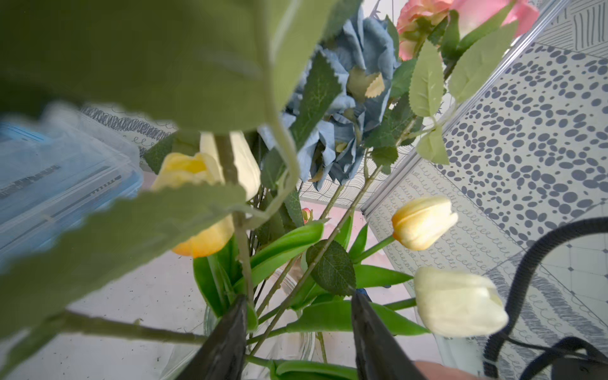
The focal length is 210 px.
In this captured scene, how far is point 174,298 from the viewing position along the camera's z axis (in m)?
0.307

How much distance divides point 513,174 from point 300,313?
0.606 meters

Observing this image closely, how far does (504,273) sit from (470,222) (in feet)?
0.399

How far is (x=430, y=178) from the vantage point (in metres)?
0.661

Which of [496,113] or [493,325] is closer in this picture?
[493,325]

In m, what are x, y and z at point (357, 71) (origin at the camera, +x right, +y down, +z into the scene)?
(0.040, -0.073, 0.146)

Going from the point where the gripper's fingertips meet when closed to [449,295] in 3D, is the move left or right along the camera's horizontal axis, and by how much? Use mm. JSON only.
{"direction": "right", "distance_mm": 81}

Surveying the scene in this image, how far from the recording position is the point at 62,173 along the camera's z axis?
0.262 metres

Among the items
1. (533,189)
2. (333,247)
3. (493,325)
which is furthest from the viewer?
(533,189)

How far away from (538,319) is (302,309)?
561mm

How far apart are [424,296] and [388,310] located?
3.3 cm

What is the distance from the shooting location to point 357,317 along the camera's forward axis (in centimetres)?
8.2

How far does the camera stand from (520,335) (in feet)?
1.471

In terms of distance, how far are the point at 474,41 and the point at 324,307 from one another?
0.225 meters

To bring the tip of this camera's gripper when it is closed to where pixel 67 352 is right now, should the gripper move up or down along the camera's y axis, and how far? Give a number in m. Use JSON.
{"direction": "down", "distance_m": 0.117}

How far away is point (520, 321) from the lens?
45.0cm

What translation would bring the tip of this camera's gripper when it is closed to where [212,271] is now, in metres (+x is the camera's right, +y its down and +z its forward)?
(-0.056, 0.001, 0.040)

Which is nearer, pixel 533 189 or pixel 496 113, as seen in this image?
pixel 533 189

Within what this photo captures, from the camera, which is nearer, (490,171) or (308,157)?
(308,157)

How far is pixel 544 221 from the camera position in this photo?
17.56 inches

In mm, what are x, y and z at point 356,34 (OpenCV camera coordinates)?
(36, -89, 135)

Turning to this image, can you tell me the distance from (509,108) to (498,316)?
648 millimetres

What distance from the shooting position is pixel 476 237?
0.538 metres

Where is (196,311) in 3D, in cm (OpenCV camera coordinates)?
(-15.0, 17.3, 30.9)

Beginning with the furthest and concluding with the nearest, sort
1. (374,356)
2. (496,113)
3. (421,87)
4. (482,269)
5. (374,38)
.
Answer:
(496,113), (482,269), (421,87), (374,38), (374,356)

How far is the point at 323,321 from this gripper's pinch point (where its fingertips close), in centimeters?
8.9

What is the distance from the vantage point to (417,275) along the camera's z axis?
0.140 meters
